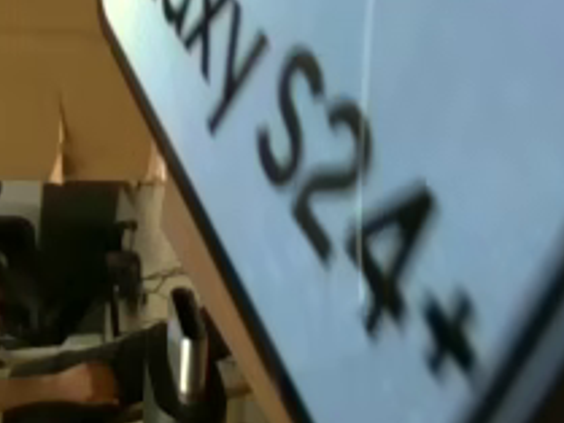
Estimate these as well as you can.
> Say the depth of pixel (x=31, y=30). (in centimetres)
Roughly 79.1 centimetres.
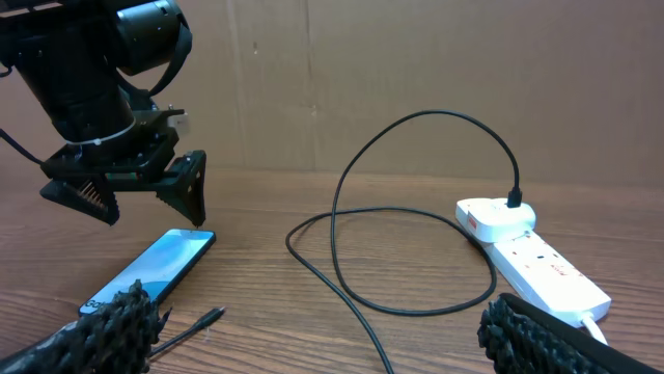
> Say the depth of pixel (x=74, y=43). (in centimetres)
Roughly 24.1 centimetres.
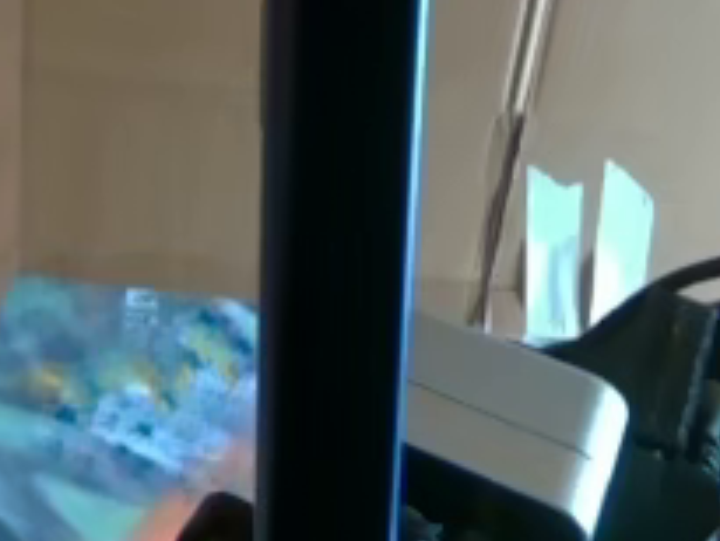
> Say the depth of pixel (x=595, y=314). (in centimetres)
Roughly 113.5 centimetres.
